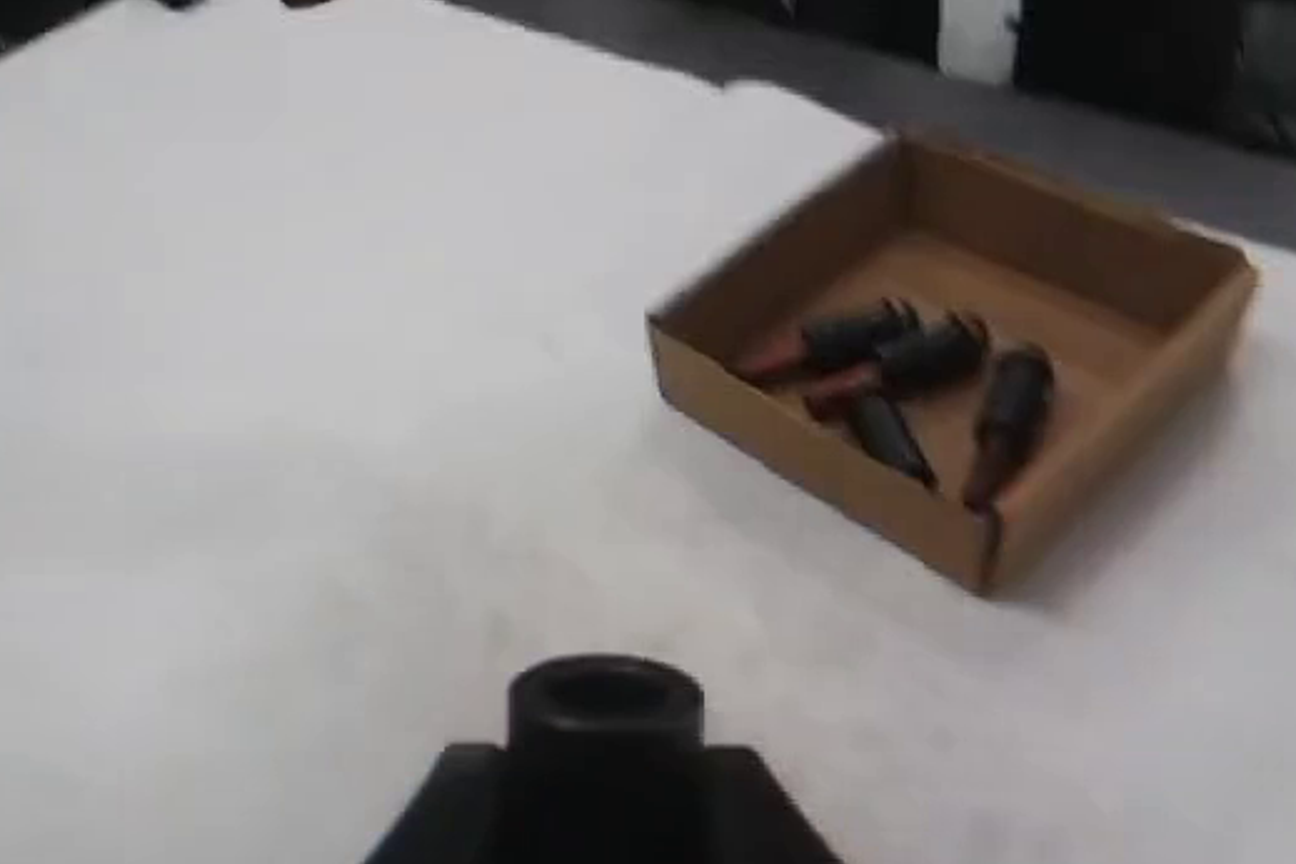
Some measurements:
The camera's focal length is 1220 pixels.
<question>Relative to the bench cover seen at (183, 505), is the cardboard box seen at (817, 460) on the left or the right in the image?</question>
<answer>Right</answer>
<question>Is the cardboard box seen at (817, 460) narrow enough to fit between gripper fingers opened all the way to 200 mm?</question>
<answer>Yep</answer>
